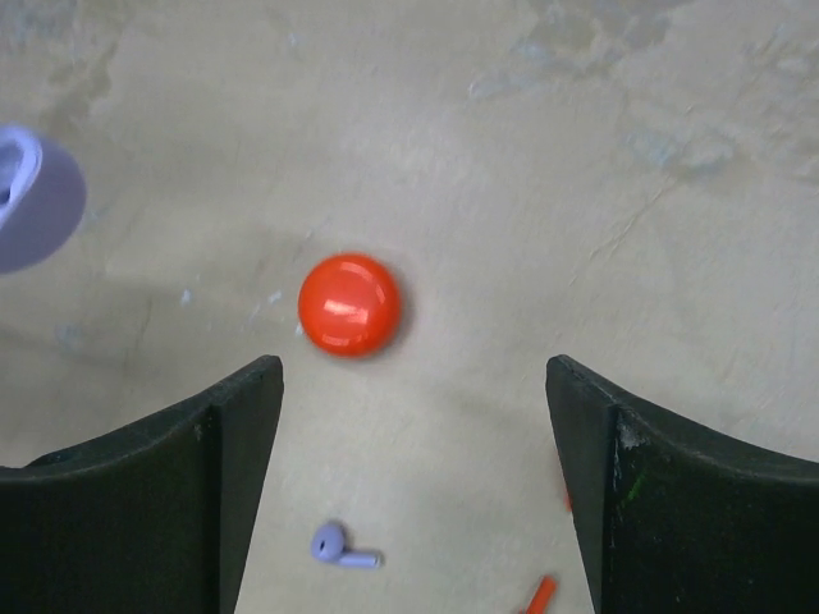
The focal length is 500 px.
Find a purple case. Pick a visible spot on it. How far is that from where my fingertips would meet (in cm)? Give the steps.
Where the fingertips would meet: pixel (414, 367), depth ≈ 15.0 cm
Purple case: pixel (32, 198), depth ≈ 14.7 cm
Forward = object depth - fingertip depth = 14.7 - 15.0 = -0.3 cm
Right of the fingertips ≈ -11.3 cm
Down from the fingertips ≈ -5.0 cm
Straight-line distance = √(forward² + right² + down²) = √((-0.3)² + (-11.3)² + (-5.0)²) = 12.4 cm
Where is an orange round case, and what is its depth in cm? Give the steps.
Location: (348, 303)
Edge pixels: (298, 305), (402, 305)
Size in pixels = 402 - 298 = 104 px
Physical size ≈ 4.8 cm
Distance = focal length × physical size / size in pixels = 500 × 4.8 / 104 = 23.1 cm
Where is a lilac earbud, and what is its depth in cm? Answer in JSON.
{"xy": [339, 548], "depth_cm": 23.0}
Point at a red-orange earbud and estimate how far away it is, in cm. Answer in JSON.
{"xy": [540, 592], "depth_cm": 20.9}
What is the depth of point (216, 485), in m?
0.100
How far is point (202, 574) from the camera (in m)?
0.094
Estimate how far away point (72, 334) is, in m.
0.289
